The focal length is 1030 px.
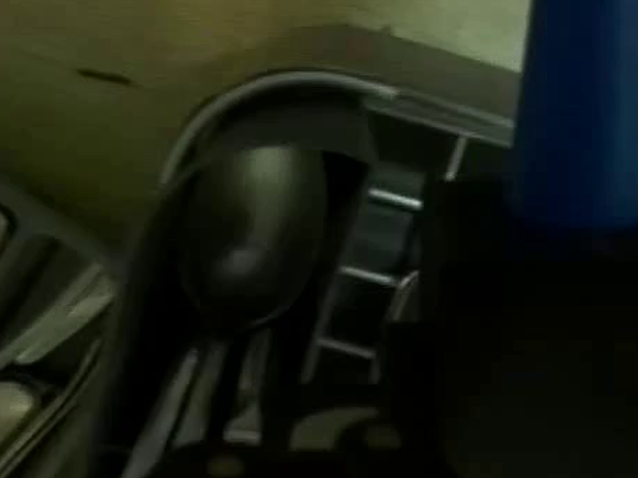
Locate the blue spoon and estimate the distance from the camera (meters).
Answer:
[592, 0], 0.149 meters

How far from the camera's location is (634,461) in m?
0.143

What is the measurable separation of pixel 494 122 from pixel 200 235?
0.087m

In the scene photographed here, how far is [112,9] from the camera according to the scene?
395 mm

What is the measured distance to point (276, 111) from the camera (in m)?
0.273

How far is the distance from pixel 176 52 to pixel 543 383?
285 millimetres

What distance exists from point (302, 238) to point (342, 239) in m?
0.018

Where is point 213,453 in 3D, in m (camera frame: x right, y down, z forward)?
(-0.012, 0.025, 0.117)

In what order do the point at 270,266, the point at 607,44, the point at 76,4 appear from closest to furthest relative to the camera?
the point at 607,44 < the point at 270,266 < the point at 76,4

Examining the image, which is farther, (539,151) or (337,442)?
(539,151)

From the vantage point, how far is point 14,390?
432 mm

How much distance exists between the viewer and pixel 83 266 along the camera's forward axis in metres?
0.422

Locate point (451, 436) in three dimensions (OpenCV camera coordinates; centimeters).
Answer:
(1.9, 2.8, 14.4)

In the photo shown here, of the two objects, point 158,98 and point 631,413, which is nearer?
point 631,413

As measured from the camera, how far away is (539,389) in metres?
0.143

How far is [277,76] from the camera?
276 mm

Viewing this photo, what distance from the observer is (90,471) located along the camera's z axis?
28.3 cm

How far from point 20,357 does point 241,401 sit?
174 millimetres
